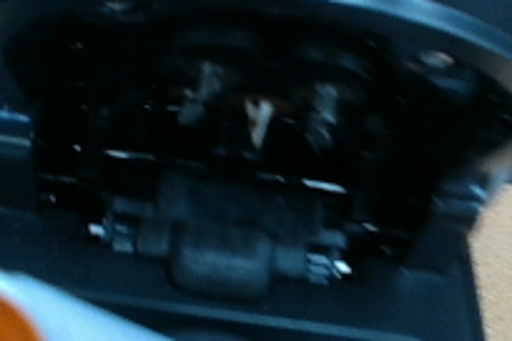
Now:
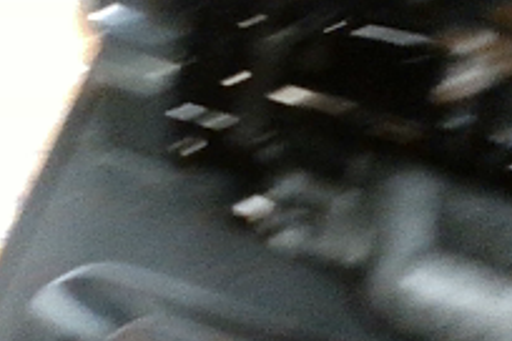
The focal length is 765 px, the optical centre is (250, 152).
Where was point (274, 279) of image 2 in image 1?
[117, 271]
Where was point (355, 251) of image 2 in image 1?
[165, 243]
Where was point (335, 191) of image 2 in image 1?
[148, 206]
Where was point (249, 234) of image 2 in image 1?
[99, 245]
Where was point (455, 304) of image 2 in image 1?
[232, 266]
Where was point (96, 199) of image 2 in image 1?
out of view
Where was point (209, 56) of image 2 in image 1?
[55, 134]
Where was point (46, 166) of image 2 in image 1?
out of view
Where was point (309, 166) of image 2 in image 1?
[132, 197]
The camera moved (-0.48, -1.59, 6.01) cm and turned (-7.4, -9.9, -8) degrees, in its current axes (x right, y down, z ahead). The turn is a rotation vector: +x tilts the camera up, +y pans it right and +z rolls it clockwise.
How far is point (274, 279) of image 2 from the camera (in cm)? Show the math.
Same point in image 1: (117, 271)
Lens distortion: small
With the camera's turn undone = (117, 271) rotated by (7.4, 9.9, 8) degrees = (243, 160)
Disparity in y = 160 - 279 = -119 px
Pixels from centre = 160 - 152 = 8 px
Depth = (focal length * move down - pixels from centre * move ahead) / disparity = (765 * (-1.59) - 8 * 6.01) / (-119) = (-1216.35 - 48.08) / (-119) = -1264.43 / (-119) = 10.6 cm
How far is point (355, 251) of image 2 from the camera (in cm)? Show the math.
Same point in image 1: (165, 243)
Lens distortion: small
With the camera's turn undone = (165, 243) rotated by (7.4, 9.9, 8) degrees = (293, 140)
Disparity in y = 140 - 251 = -111 px
Pixels from centre = 140 - 152 = -12 px
Depth = (focal length * move down - pixels from centre * move ahead) / disparity = (765 * (-1.59) - (-12) * 6.01) / (-111) = (-1216.35 - (-72.12)) / (-111) = -1144.23 / (-111) = 10.3 cm
